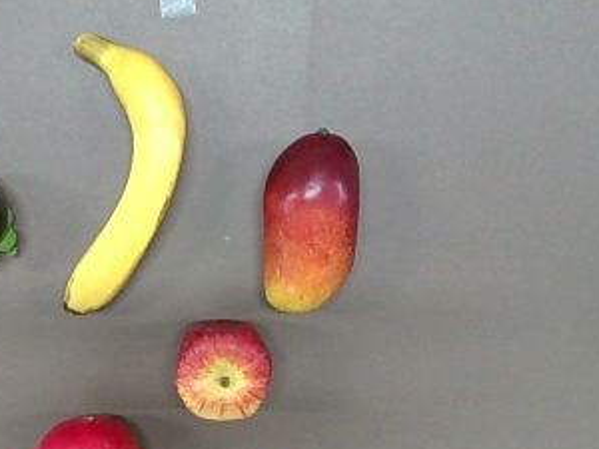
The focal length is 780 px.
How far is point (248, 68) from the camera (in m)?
0.532
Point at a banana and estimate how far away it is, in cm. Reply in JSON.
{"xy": [150, 100], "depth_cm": 50.5}
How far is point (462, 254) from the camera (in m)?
0.549
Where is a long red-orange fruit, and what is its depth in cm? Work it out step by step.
Location: (310, 186)
Opposite edges: (311, 134), (311, 310)
Size in pixels = 310 - 134 = 176 px
True size ~ 11.5 cm
Depth = focal length * true size / size in pixels = 780 * 11.5 / 176 = 51.0 cm
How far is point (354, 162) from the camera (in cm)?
50.1
